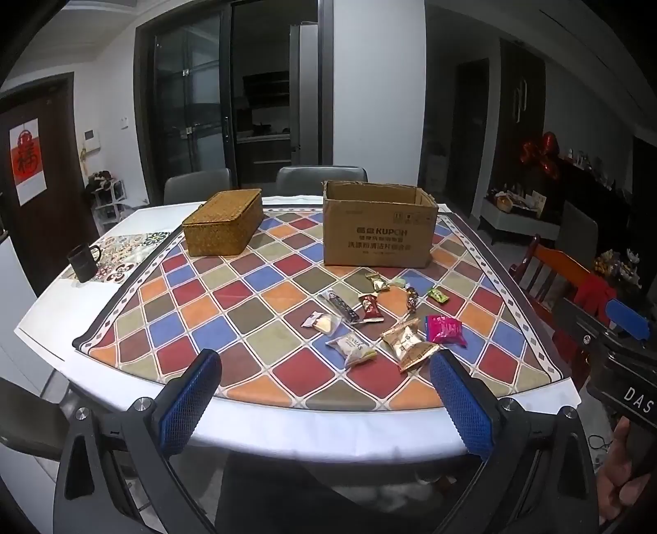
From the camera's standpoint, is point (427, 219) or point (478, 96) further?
point (478, 96)

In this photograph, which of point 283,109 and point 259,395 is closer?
point 259,395

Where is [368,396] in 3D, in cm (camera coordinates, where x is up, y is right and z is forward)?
(-15.4, 5.7, 30.4)

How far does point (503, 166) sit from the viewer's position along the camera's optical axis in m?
2.023

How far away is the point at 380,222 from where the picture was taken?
1.577 ft

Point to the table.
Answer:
(61, 320)

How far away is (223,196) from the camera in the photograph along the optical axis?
27.46 inches

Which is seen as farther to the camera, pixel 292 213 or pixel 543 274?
pixel 543 274

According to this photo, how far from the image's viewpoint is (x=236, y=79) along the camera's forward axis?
2673 mm

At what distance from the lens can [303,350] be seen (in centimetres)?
37.1

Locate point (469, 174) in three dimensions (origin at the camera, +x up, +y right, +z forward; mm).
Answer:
(1336, 1847, 2657)

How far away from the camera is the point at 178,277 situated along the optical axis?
520 mm

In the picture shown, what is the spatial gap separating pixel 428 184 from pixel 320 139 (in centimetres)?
256.8

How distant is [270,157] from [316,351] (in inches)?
140.14

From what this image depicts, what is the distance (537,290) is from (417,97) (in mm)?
1791

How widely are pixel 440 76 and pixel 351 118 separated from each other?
8.830ft

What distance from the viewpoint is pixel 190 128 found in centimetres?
147.7

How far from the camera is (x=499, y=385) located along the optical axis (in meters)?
0.292
